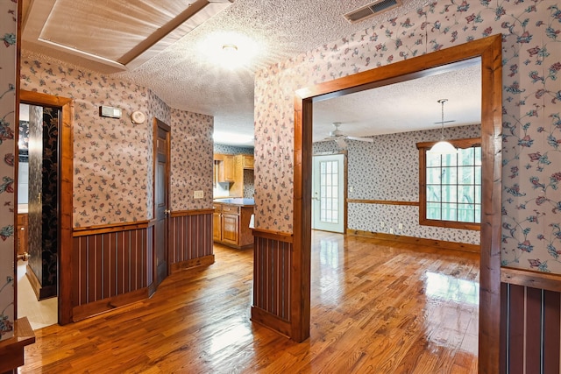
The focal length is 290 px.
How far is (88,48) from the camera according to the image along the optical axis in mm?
2320

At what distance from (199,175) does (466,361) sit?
12.7 feet

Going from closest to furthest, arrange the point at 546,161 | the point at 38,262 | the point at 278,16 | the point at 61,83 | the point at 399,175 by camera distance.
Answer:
the point at 546,161, the point at 278,16, the point at 61,83, the point at 38,262, the point at 399,175

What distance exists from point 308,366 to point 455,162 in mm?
5190

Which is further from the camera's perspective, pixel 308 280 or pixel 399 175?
pixel 399 175

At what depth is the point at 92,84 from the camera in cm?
286

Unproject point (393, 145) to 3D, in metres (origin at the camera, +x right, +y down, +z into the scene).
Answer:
(2.50, -0.91, 6.34)

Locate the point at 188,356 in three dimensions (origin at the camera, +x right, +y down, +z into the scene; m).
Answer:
(-0.69, 1.29, 2.16)

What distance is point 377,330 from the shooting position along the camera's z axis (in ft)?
8.34

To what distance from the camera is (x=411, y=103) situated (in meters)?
4.01

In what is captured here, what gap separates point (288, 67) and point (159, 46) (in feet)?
3.51

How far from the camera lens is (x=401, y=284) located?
369 cm

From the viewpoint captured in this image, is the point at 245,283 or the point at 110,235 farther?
the point at 245,283

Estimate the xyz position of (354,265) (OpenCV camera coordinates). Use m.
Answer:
(1.16, 1.24, 4.48)

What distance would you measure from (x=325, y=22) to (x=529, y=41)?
1149mm

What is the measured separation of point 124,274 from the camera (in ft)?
10.2

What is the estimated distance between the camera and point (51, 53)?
2420 mm

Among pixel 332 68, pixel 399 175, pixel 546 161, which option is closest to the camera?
pixel 546 161

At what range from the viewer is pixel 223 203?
5766 millimetres

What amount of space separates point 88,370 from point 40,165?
96.3 inches

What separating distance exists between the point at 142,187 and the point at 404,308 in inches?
123

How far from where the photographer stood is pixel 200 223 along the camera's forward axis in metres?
4.57
